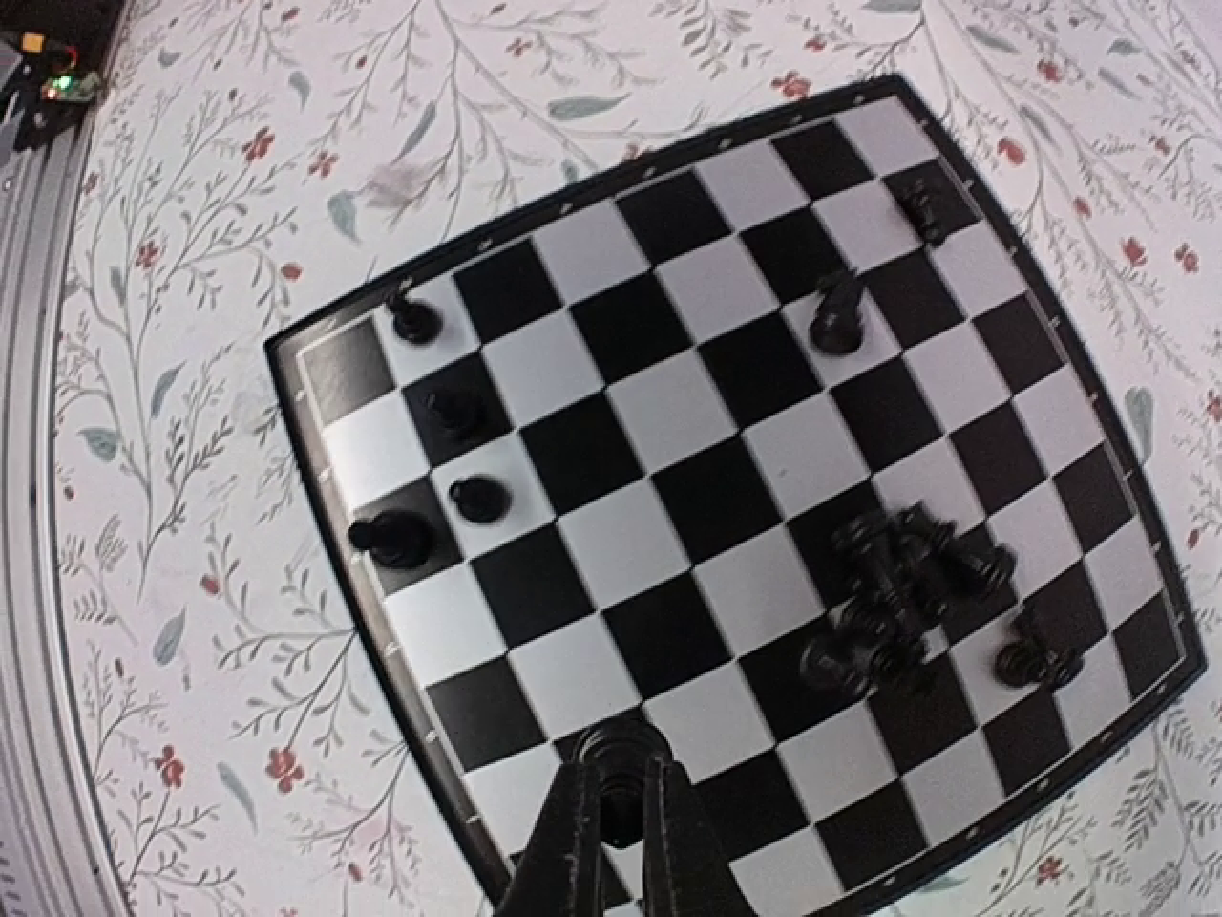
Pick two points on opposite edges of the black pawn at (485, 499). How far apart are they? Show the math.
Real size: about 1.9 cm
Edge pixels: (451, 499), (510, 499)
Size in the image = 510 - 451 = 59 px
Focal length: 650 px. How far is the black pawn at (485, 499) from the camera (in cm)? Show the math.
Distance = focal length * real size / size in the image = 650 * 1.9 / 59 = 20.9 cm
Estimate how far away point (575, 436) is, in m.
0.206
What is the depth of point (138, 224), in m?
0.257
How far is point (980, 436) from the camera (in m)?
0.198
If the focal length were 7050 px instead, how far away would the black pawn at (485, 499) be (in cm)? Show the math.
Distance = focal length * real size / size in the image = 7050 * 1.9 / 59 = 227.0 cm
